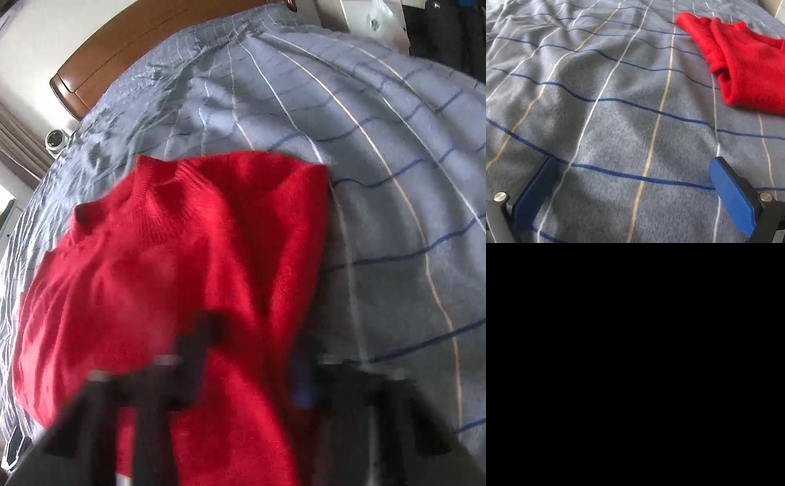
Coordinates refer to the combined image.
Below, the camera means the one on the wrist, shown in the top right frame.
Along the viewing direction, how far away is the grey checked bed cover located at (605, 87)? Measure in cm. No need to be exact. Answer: 14 centimetres from the camera.
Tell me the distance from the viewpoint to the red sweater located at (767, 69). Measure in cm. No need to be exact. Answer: It's 17 centimetres away.
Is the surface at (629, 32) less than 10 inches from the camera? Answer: yes
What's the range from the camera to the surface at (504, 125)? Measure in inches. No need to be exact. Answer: Estimated at 4 inches.
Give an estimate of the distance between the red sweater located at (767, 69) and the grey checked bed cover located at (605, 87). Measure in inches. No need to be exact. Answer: Just about 7 inches.
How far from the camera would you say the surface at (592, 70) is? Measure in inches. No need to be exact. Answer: The camera is 6 inches from the surface at (592, 70).
